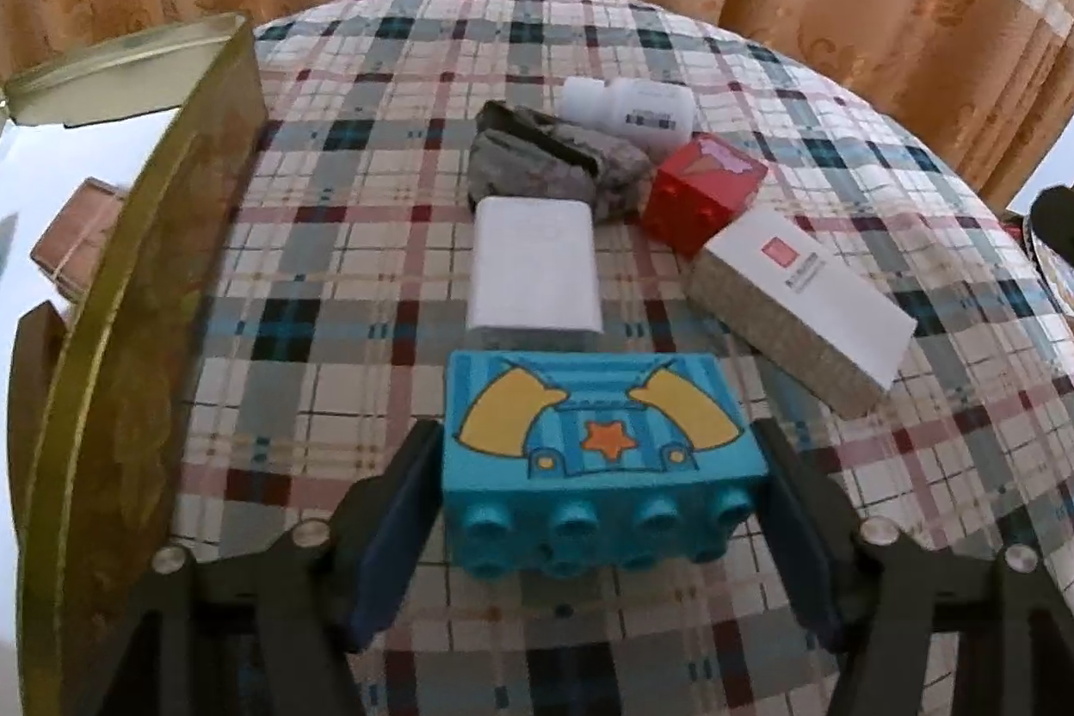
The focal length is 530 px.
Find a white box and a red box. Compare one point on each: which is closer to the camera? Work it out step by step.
White box: at (534, 281), depth ≈ 15.0 cm
Red box: at (706, 184), depth ≈ 18.0 cm
Depths: 15.0 < 18.0
Closer: white box
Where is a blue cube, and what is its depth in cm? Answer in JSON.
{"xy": [577, 464], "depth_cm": 9.2}
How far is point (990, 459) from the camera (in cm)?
15.4
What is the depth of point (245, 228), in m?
0.170
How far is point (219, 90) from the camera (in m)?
0.146
